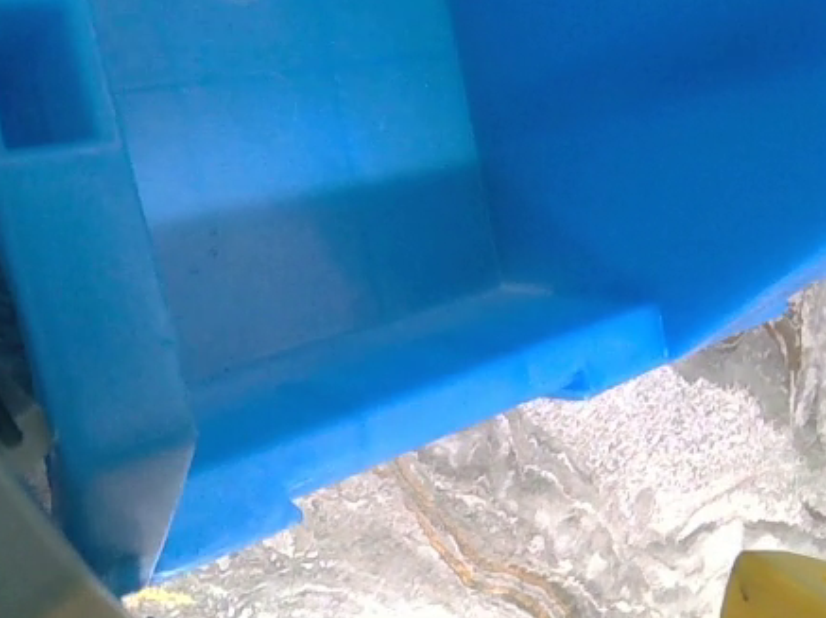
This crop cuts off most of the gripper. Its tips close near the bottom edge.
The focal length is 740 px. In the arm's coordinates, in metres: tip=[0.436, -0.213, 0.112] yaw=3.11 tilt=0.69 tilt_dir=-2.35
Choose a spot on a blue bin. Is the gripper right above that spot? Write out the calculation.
Blue bin: pixel (369, 154)
Going straight down, the gripper lands at: (249, 531)
Offset right in the picture ≈ 0.051 m
Offset up in the picture ≈ 0.081 m
Picture right, in the arm's axes = (cos(yaw), sin(yaw)) = (cos(3.11), sin(3.11)) = (-1.000, 0.032)
Picture up, in the arm's axes = (-sin(yaw), cos(yaw)) = (-0.032, -1.000)
Move = offset right · picture right + offset up · picture up = 0.051 · (-1.000, 0.032) + 0.081 · (-0.032, -1.000) = (-0.054, -0.079) m
Target = tip + move = (0.436, -0.213) + (-0.054, -0.079) = (0.382, -0.292) m
Length of the move = √((-0.054)² + (-0.079)²) = 0.096 m
Lined up (within 0.02 m)? 0.096 ≥ 0.02, so no
